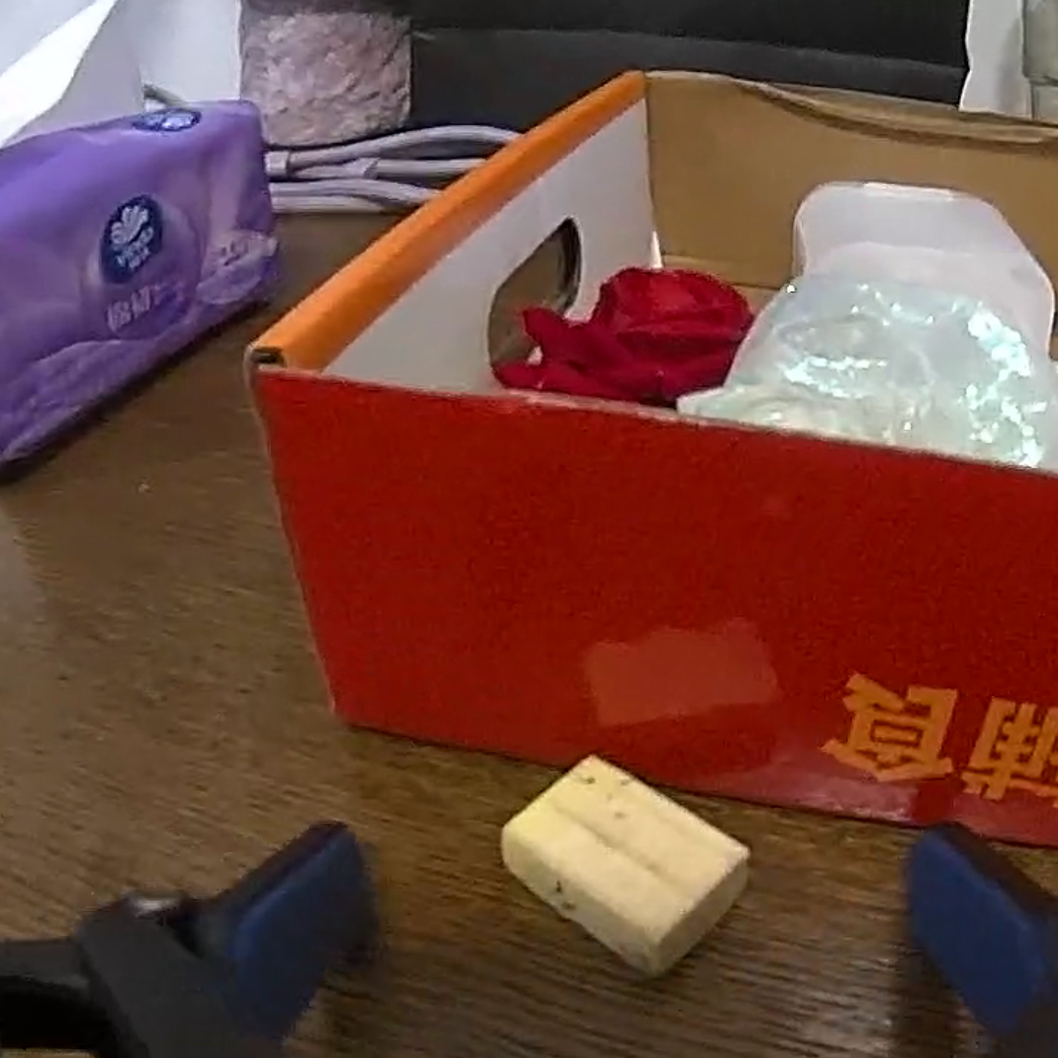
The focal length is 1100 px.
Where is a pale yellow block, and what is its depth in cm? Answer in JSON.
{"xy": [624, 858], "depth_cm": 15.0}
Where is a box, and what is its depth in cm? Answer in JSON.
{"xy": [1007, 657], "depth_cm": 13.9}
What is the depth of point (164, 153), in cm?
27.7
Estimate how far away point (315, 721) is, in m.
0.19
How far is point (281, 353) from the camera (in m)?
0.15
